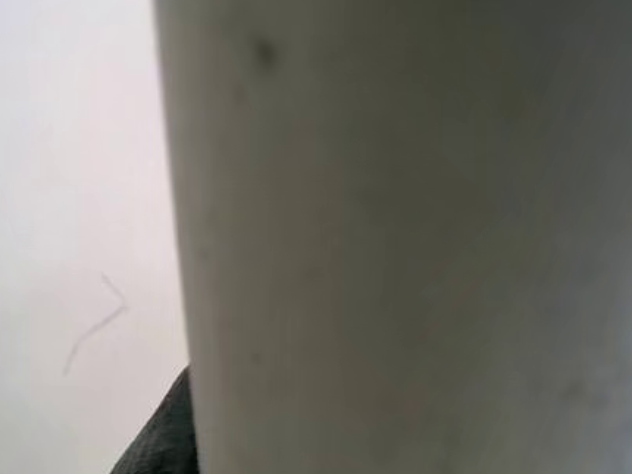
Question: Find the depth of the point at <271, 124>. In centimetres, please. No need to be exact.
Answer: Approximately 6 centimetres.

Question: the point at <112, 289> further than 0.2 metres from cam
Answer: Yes.

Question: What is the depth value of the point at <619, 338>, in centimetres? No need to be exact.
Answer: Approximately 6 centimetres.

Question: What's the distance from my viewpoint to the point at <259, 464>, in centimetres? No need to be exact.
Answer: Approximately 6 centimetres.

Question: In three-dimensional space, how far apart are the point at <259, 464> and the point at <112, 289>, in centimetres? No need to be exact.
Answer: Approximately 55 centimetres.

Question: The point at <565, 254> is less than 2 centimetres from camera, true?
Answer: No.

